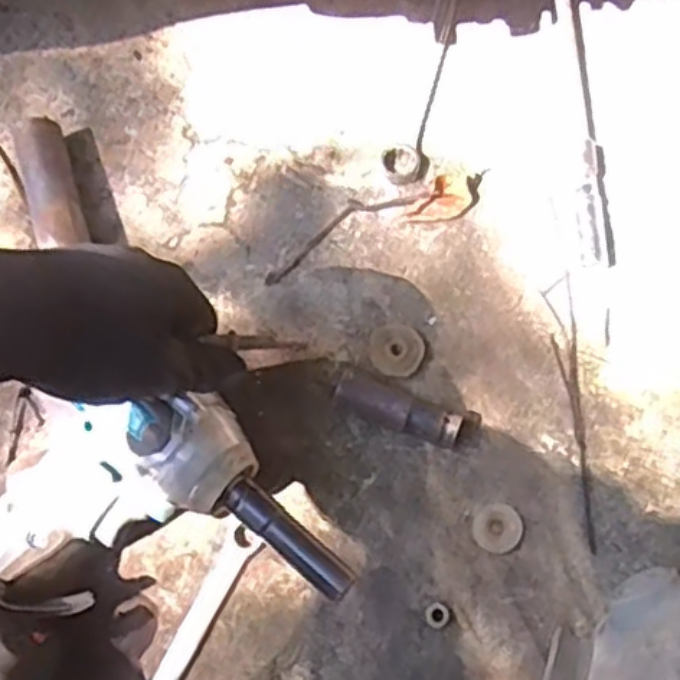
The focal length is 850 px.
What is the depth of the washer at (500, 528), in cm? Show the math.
Edge pixels: (471, 528), (524, 528)
True size: about 3.2 cm
Apparent size = 524 - 471 = 53 px
Depth = focal length * true size / apparent size = 850 * 3.2 / 53 = 51.3 cm
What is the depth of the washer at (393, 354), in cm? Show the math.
Edge pixels: (366, 350), (426, 350)
True size: about 3.8 cm
Apparent size = 426 - 366 = 60 px
Depth = focal length * true size / apparent size = 850 * 3.8 / 60 = 53.8 cm
